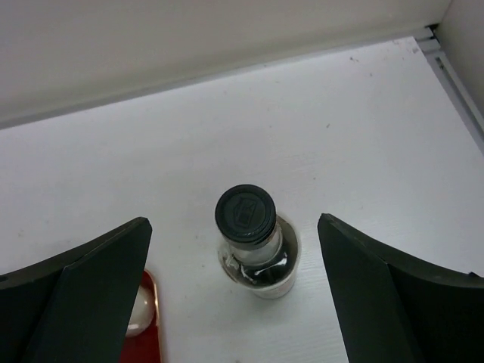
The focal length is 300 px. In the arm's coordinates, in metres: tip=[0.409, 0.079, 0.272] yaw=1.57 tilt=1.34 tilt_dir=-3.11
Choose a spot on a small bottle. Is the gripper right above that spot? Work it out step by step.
Small bottle: at (259, 249)
Where the gripper would land: (233, 223)
Gap right in the image ≈ 0.010 m
Gap up in the image ≈ -0.008 m
Image right, in the arm's axes = (cos(yaw), sin(yaw)) = (cos(1.57), sin(1.57)) = (0.001, 1.000)
Image up, in the arm's axes = (-sin(yaw), cos(yaw)) = (-1.000, 0.001)
Move = gap right × image right + gap up × image up = 0.010 × (0.001, 1.000) + (-0.008) × (-1.000, 0.001) = (0.008, 0.010) m
Goal = tip + move = (0.409, 0.079) + (0.008, 0.010) = (0.417, 0.089) m
Distance to move = √(0.008² + 0.010²) = 0.013 m
Lined up (within 0.02 m)? 0.013 < 0.02, so yes
